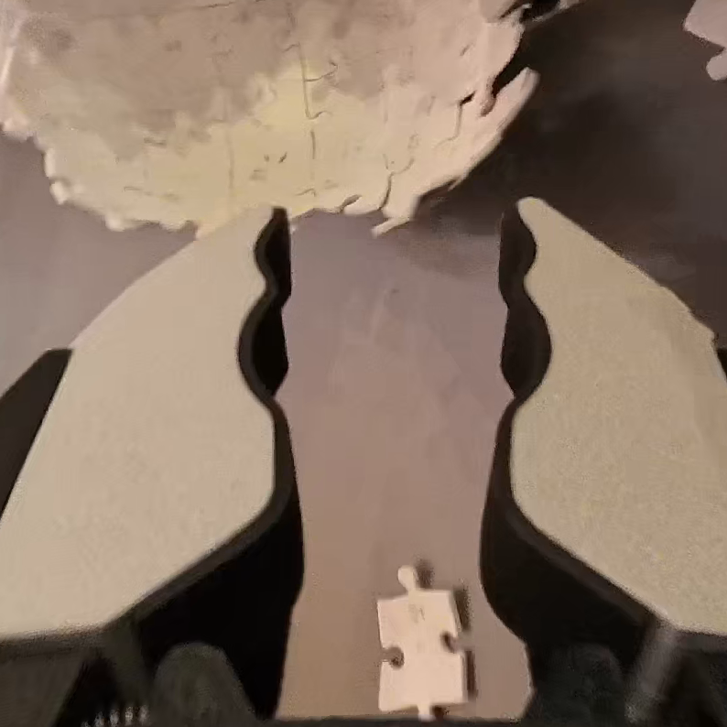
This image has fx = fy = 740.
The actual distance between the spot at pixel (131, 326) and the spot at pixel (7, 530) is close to 31 millimeters.
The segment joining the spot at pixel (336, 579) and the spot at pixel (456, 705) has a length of 48 millimeters.
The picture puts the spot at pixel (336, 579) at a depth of 226 millimeters.
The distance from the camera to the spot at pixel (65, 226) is 334 millimeters.
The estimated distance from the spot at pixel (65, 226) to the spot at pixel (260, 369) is 271 millimeters.
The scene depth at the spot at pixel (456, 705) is 197 millimeters.
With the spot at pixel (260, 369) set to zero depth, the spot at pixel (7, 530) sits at -26 millimeters.
